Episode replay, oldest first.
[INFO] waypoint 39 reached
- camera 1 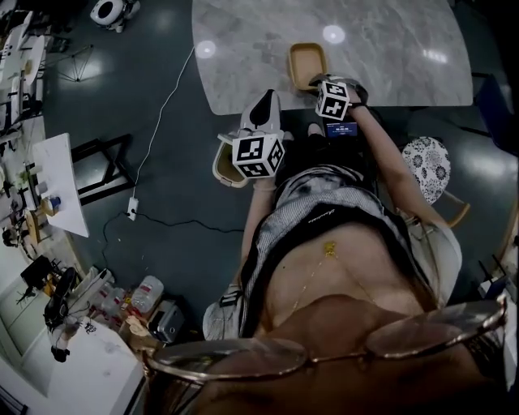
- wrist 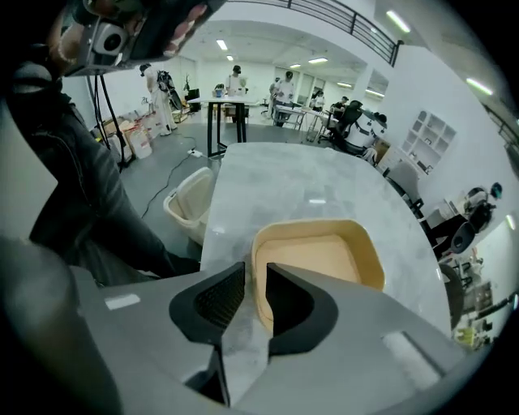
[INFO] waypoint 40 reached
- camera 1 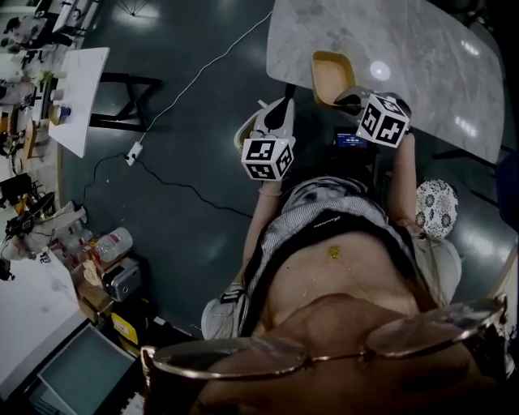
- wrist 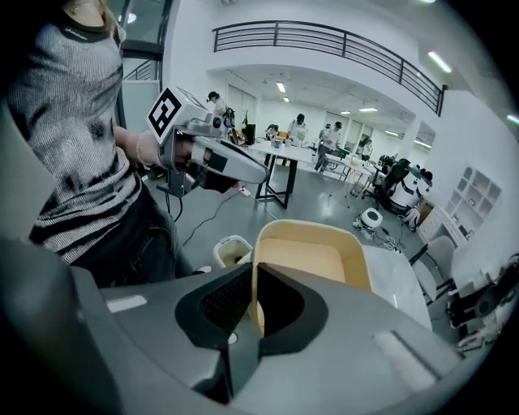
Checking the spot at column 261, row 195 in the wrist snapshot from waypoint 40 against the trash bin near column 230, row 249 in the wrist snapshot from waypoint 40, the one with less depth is the trash bin near column 230, row 249 in the wrist snapshot from waypoint 40.
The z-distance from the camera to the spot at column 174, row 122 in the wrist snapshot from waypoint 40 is 0.13 meters.
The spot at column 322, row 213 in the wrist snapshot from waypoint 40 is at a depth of 1.66 meters.
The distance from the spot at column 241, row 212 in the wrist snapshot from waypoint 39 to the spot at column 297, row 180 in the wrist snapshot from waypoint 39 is 0.15 meters.
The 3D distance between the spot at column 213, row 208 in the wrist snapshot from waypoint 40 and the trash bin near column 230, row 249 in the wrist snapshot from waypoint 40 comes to 0.90 meters.
